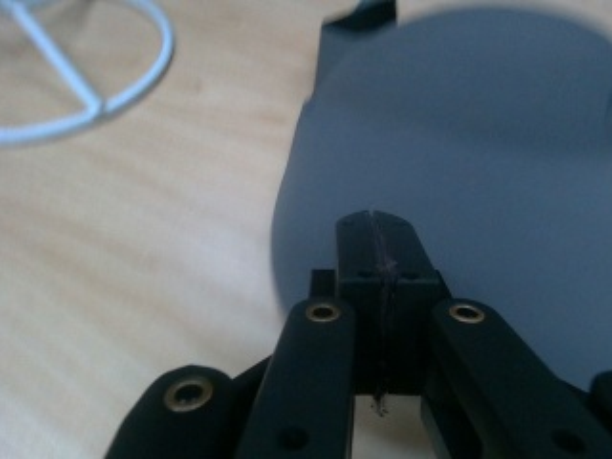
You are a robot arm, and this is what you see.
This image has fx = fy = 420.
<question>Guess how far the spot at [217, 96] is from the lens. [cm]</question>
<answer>21.8 centimetres</answer>
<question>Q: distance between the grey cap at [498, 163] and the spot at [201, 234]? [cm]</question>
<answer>14.1 centimetres</answer>
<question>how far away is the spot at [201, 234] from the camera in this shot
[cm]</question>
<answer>17.1 centimetres</answer>
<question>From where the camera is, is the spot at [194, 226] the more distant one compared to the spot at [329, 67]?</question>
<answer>no</answer>
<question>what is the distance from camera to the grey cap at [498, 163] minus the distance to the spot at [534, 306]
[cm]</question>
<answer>3.9 centimetres</answer>
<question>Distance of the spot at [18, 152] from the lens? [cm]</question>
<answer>19.1 centimetres</answer>
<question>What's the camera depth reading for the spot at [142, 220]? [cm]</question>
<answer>17.3 centimetres</answer>
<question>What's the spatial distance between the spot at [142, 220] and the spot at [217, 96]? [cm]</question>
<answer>8.2 centimetres</answer>
